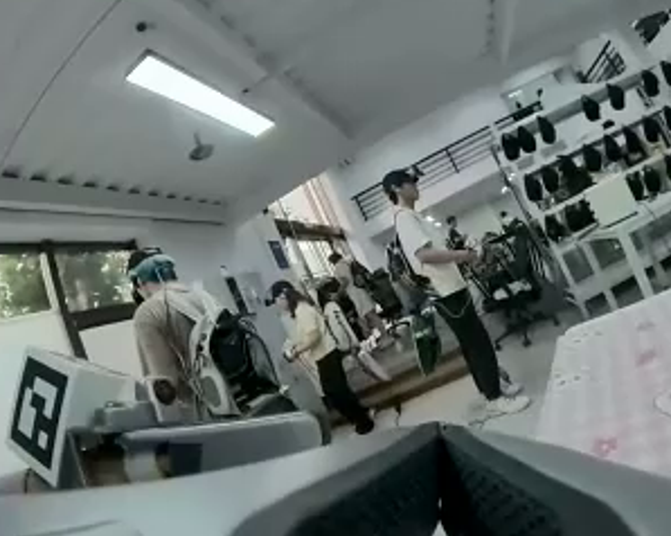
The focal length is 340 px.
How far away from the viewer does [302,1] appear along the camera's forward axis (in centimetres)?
189.9

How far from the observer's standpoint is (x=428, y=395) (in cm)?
285.5

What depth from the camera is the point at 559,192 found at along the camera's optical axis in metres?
2.512

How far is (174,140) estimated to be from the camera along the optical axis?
2.842 meters

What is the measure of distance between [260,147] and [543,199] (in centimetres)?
282.0

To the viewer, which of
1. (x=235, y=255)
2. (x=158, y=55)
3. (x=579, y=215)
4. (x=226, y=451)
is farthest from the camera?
(x=235, y=255)

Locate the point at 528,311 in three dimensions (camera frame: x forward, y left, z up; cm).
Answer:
(291.9, -182.9, -44.3)

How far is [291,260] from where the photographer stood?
5.353 meters

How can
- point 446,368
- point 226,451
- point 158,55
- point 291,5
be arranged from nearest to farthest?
point 226,451 → point 158,55 → point 291,5 → point 446,368

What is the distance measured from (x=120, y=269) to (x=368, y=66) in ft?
9.775

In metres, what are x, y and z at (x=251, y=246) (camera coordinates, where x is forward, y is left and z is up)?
(4.731, 1.136, 0.282)

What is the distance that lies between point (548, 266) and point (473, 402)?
5.082 ft

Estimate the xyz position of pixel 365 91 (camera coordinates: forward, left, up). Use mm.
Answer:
(3181, -233, 1745)

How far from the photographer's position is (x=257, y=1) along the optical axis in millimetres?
1801

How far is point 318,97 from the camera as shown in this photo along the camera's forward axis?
3046 millimetres

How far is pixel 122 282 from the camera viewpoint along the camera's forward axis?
3.264 m

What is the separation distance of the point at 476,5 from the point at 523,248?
222.8 cm

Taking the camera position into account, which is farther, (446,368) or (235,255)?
(235,255)

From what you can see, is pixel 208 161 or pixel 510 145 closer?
pixel 510 145

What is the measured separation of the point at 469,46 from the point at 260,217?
3.704 metres

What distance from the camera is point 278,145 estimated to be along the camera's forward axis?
3.569 meters

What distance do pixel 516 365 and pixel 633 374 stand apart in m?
2.281

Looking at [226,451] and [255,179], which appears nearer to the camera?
[226,451]
